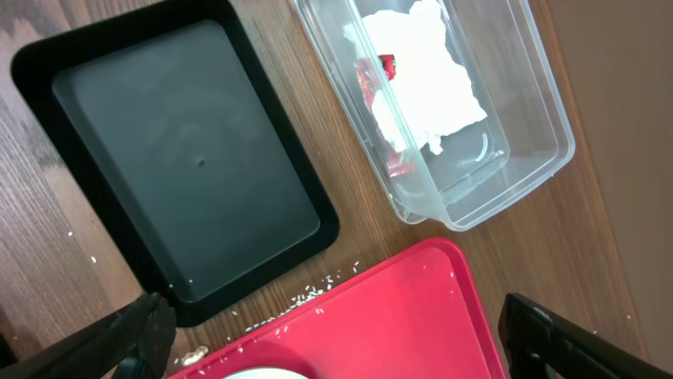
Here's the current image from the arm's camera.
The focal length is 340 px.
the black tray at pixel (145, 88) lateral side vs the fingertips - Left.
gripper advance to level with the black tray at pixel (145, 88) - 26.7 cm.
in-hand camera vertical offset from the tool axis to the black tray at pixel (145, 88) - Up: 1.6 cm.
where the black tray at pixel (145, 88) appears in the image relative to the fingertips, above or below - Above.
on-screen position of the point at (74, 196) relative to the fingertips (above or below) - Above.
